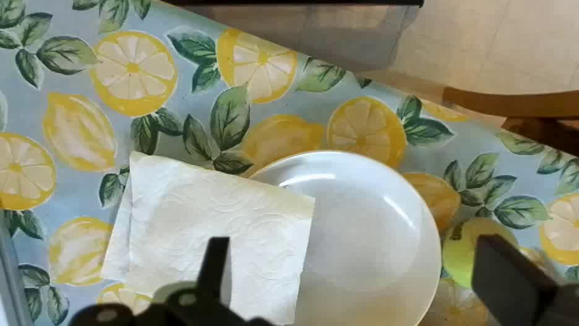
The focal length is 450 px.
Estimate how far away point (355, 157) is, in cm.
39.5
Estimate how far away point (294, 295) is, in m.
0.403
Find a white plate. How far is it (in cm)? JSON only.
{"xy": [370, 277], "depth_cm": 44.9}
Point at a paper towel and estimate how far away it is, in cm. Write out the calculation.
Position in the image: (197, 204)
Opposite edges: (117, 216), (302, 263)
Apparent size = sqrt((302 - 117)**2 + (263 - 216)**2) = 191 px
Real size ~ 18.0 cm
Distance = focal length * real size / apparent size = 450 * 18.0 / 191 = 42.4 cm
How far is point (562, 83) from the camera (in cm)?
119.1
